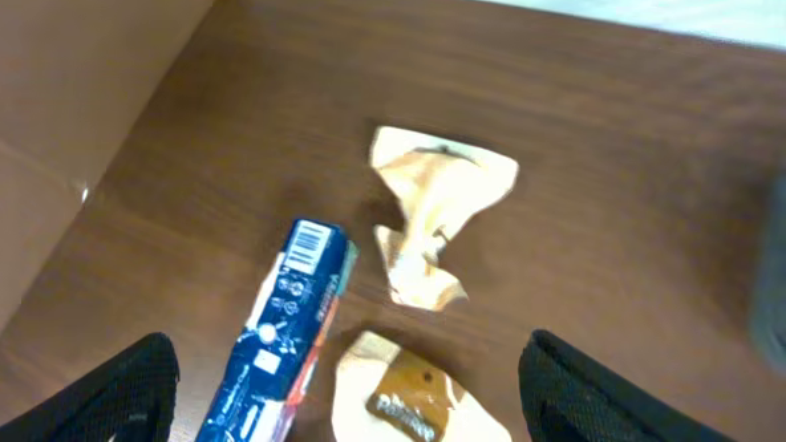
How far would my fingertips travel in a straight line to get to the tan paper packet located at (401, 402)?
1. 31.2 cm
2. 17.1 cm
1
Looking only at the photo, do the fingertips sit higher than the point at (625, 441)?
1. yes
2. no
1
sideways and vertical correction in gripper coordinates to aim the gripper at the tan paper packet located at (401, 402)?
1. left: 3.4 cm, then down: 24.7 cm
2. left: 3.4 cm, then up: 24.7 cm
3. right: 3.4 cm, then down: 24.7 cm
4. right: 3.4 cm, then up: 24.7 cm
3
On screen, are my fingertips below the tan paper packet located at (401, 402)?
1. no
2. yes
1
